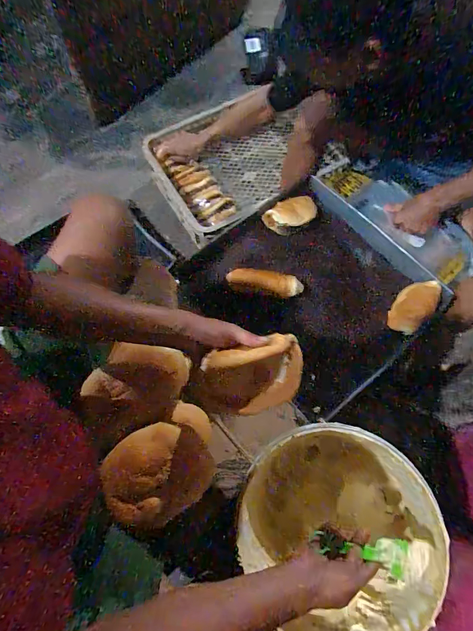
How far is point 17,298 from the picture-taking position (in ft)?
1.494

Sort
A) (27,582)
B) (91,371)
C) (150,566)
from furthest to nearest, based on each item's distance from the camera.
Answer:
1. (91,371)
2. (150,566)
3. (27,582)

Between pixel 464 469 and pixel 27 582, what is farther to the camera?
pixel 464 469

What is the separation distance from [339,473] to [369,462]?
0.060m

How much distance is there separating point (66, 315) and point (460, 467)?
29.06 inches

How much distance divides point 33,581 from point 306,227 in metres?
0.842

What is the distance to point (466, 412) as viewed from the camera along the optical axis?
0.672m

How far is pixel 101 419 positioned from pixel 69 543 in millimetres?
160

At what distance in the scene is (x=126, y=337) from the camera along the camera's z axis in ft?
1.635

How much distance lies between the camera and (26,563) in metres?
0.426

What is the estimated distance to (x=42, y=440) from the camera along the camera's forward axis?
0.500m

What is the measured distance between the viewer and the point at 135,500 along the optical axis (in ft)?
1.671

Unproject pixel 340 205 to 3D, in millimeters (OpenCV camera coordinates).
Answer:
(257, -272, 856)

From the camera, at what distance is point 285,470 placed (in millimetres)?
693

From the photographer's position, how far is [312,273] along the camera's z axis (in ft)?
2.880

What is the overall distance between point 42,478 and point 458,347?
2.548ft

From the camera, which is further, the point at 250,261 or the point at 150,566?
the point at 250,261

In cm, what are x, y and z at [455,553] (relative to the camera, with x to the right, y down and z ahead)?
(37.4, 40.6, 58.9)

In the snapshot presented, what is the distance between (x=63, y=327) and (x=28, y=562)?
29.5 cm

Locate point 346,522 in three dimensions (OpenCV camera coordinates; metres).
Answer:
(0.201, 0.376, 0.629)

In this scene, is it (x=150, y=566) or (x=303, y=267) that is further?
(x=303, y=267)

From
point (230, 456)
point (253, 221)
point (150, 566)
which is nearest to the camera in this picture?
point (150, 566)

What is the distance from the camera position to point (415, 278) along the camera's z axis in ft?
2.610
